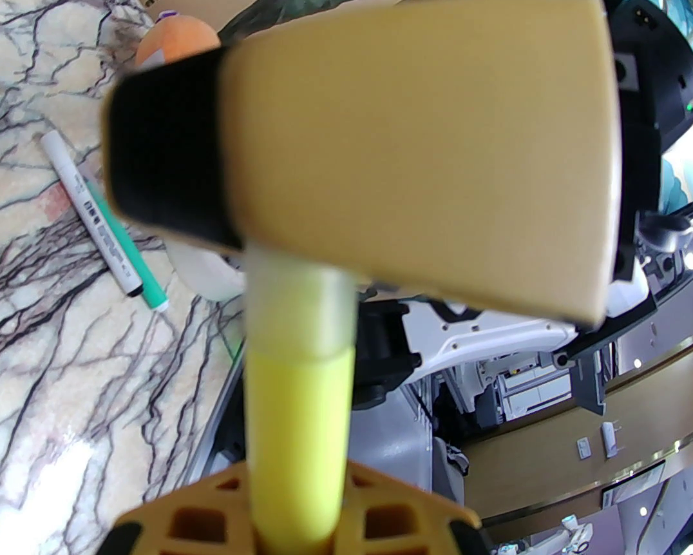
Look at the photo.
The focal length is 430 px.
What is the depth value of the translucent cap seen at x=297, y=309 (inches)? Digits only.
2.0

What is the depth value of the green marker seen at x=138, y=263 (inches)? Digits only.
11.7

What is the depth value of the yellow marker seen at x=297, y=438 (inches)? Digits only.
2.1

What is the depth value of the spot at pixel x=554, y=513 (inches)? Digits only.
96.1

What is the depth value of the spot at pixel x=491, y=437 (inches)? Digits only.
123.9

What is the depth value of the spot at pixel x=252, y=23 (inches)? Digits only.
20.0

